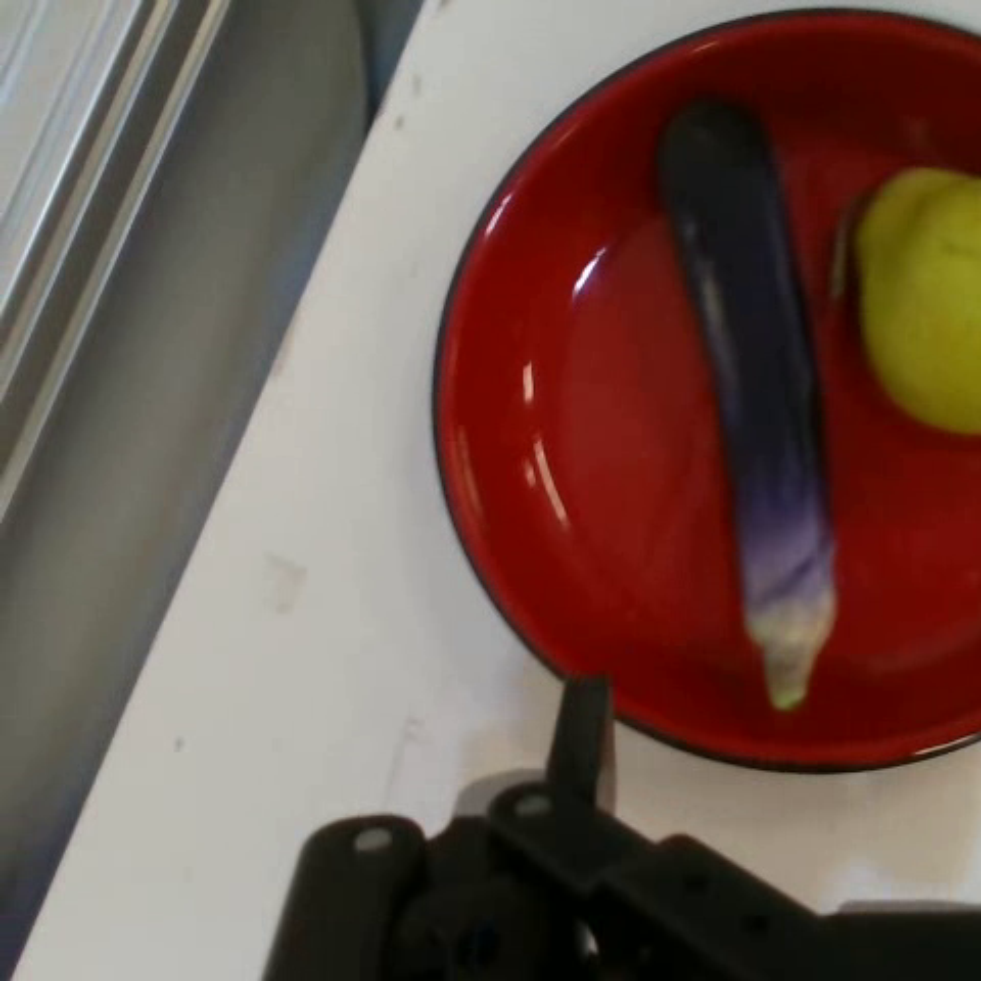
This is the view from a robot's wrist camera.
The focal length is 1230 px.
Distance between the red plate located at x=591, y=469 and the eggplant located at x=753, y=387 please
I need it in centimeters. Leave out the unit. 7.3
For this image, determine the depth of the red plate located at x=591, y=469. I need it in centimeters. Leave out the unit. 43.0
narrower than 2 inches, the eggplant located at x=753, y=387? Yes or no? yes
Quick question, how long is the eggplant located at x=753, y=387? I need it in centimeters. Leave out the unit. 18.5
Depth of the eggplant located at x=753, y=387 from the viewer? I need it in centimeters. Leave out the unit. 38.5
